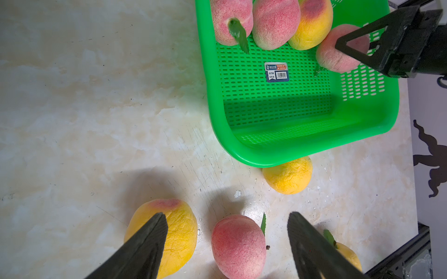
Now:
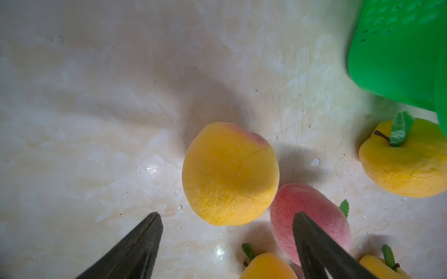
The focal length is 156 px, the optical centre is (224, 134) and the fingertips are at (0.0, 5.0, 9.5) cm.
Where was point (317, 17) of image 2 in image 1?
[196, 109]
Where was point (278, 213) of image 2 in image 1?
[214, 248]
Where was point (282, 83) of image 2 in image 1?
[189, 154]
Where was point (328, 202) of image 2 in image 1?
[242, 223]
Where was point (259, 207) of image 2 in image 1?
[180, 252]
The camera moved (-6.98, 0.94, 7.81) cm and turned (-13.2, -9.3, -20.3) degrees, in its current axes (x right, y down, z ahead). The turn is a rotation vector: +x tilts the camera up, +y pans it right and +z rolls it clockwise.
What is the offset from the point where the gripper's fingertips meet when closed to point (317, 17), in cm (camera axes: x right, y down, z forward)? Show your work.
Match in image 1: (196, 109)
Lens distortion: small
Corrected for the turn = (196, 109) rotated by (13.2, 9.3, 20.3) degrees = (238, 67)
Shift in x = 238 - 317 = -79 px
Pixels from centre = 238 - 224 = 14 px
Depth = (focal length * move right - pixels from centre * move ahead) / shift = (156 * (-6.98) - 14 * 7.81) / (-79) = (-1088.88 - 109.34) / (-79) = -1198.22 / (-79) = 15.2 cm
Right of the camera ~ 9.1 cm
Down from the camera ~ -10.8 cm
Offset = (right, down, depth) - fingertips = (9.1, -10.8, 15.2) - (0.0, 5.0, 9.5) = (9.1, -15.8, 5.7) cm
Between the fingers? no
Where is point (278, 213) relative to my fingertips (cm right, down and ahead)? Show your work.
Match in image 1: (214, 248)
Lens distortion: small
Corrected for the turn = (214, 248) rotated by (13.2, 9.3, 20.3) degrees = (211, 195)
Shift in x = 211 - 278 = -67 px
Pixels from centre = 211 - 224 = -13 px
Depth = (focal length * move right - pixels from centre * move ahead) / shift = (156 * (-6.98) - (-13) * 7.81) / (-67) = (-1088.88 - (-101.53)) / (-67) = -987.35 / (-67) = 14.7 cm
Right of the camera ~ 5.0 cm
Down from the camera ~ 7.0 cm
Offset = (right, down, depth) - fingertips = (5.0, 7.0, 14.7) - (0.0, 5.0, 9.5) = (5.0, 2.0, 5.2) cm
Between the fingers? no
